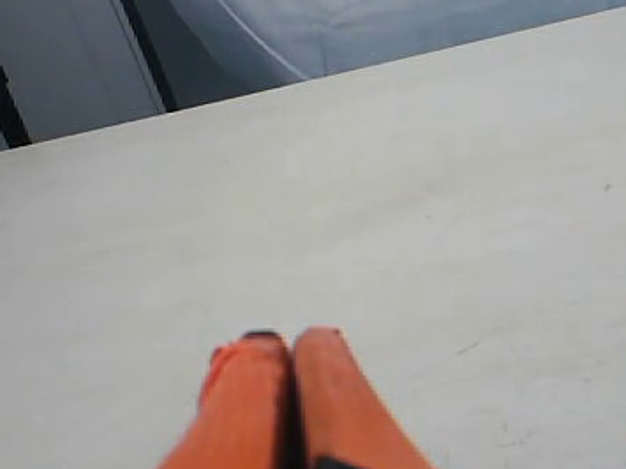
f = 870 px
How far away from the viewer does point (80, 231) sit, in millimeters? Digits only.
610

Can you estimate how far point (499, 164) is from point (424, 402), in millimeters? Digits only.
201

Determine the distance from point (291, 140) to point (80, 231). I need it in millimeters. Digits only.
169

Point (411, 235) is how far from the camera, in millimeters? Digits only.
502

